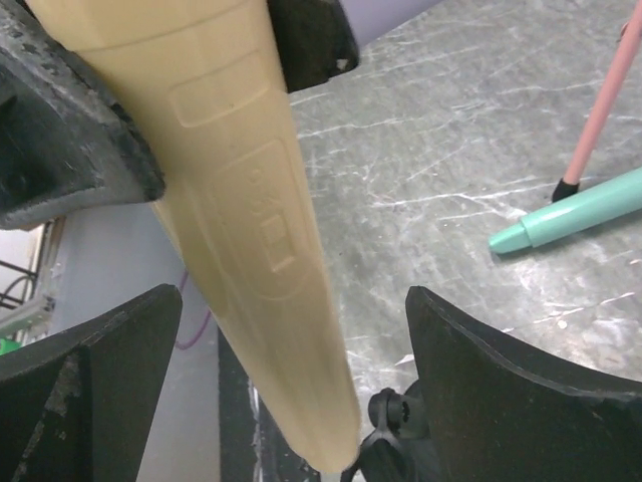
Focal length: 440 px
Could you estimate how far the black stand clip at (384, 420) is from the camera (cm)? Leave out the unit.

23.1

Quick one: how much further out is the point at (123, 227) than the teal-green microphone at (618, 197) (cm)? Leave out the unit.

41.9

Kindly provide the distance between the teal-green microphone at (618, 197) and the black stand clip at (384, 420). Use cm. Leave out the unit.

30.2

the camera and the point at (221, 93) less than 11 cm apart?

yes

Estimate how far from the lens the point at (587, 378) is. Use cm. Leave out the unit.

7.2

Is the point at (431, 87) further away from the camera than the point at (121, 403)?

yes

